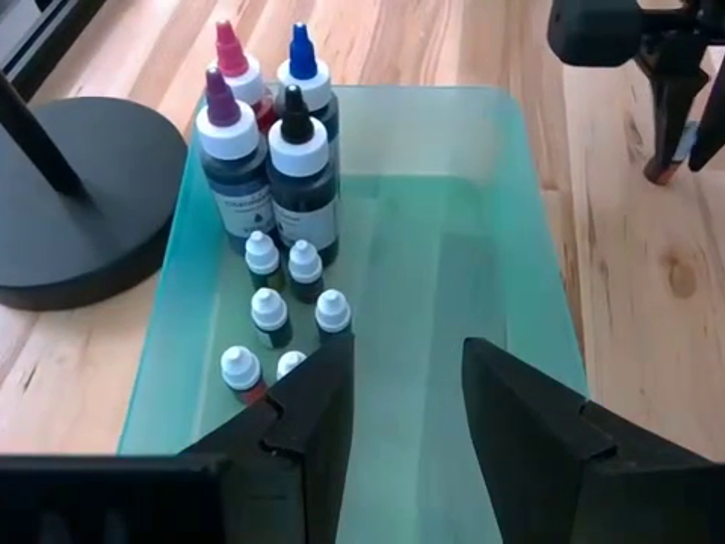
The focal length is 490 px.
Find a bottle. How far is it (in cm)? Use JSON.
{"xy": [304, 186], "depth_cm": 23.9}
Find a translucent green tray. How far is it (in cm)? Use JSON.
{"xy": [446, 269], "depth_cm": 30.6}
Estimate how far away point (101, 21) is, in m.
0.43
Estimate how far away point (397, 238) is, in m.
0.32
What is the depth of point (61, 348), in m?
0.27
